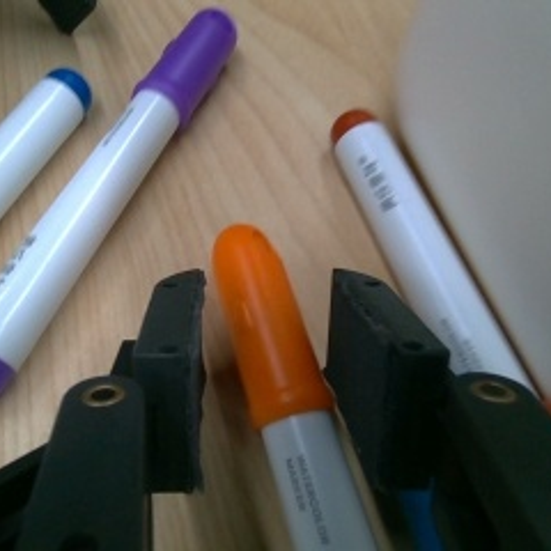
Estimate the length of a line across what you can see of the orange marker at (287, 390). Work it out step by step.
Physical span ≈ 1.5 cm
Opposite edges: (249, 402), (322, 381)
Apparent span = √((322 − 249)² + (402 − 381)²) = 76 px
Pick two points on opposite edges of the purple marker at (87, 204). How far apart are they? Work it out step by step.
Physical span ≈ 1.4 cm
Opposite edges: (64, 187), (112, 223)
Apparent span = √((112 − 64)² + (223 − 187)²) = 60 px
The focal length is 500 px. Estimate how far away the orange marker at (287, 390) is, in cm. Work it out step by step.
Depth = focal length × physical span / apparent span = 500 × 1.5 / 76 = 9.9 cm
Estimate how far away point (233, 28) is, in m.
0.156
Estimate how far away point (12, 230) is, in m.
0.129
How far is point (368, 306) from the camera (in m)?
0.078
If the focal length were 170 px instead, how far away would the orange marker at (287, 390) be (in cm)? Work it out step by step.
Depth = focal length × physical span / apparent span = 170 × 1.5 / 76 = 3.4 cm
